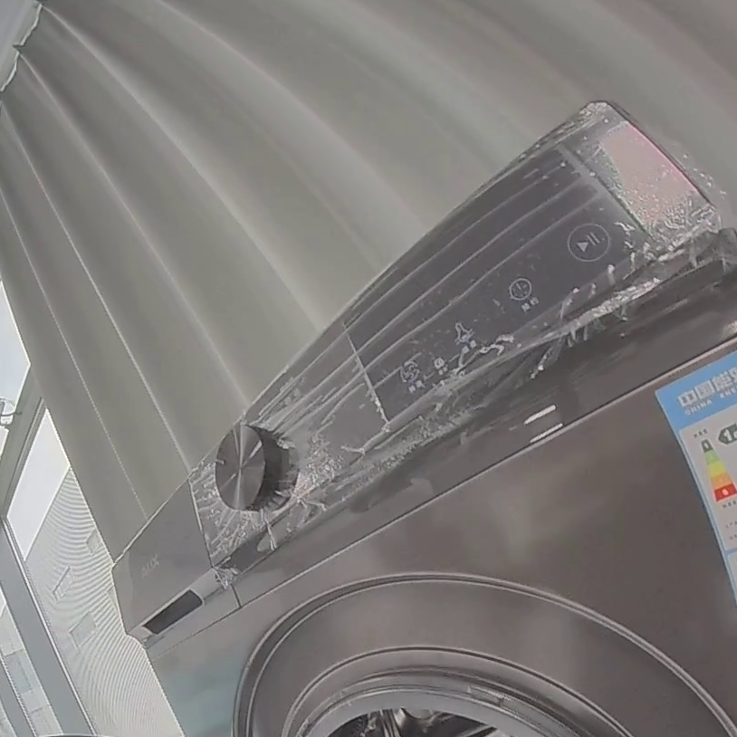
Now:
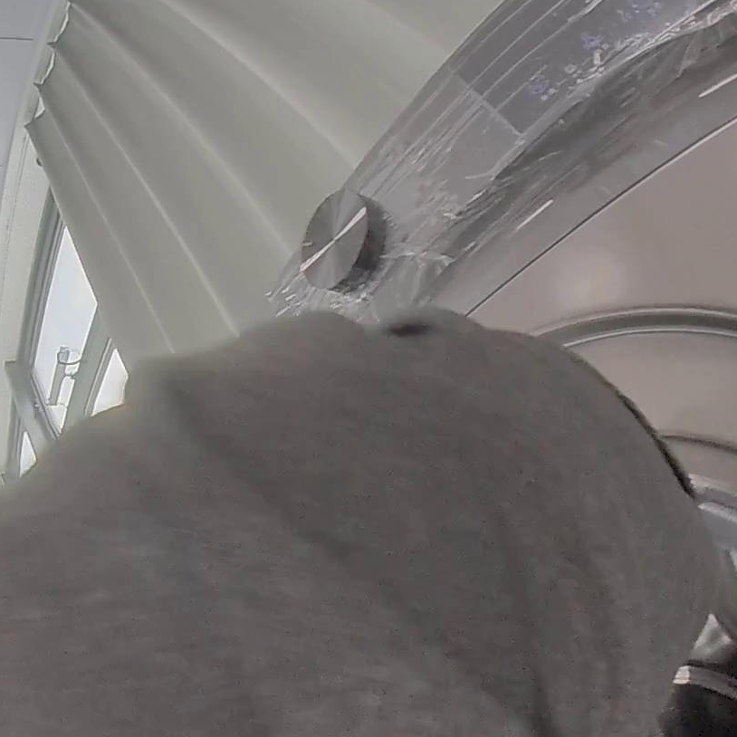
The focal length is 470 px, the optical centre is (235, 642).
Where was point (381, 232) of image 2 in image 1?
[278, 467]
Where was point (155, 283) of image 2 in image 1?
[90, 360]
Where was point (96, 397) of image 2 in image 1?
[31, 448]
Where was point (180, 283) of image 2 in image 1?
[114, 364]
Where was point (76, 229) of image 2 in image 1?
[13, 290]
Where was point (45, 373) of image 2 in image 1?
out of view
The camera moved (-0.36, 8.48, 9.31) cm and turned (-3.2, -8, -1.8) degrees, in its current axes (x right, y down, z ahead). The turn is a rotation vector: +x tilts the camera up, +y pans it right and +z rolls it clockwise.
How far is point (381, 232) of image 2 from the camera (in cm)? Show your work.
Match in image 1: (278, 467)
Lens distortion: too large to triangulate
Depth by eye ≈ 18.7 cm
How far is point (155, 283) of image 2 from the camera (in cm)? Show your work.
Match in image 1: (90, 360)
Lens distortion: too large to triangulate
Depth by eye ≈ 96.0 cm
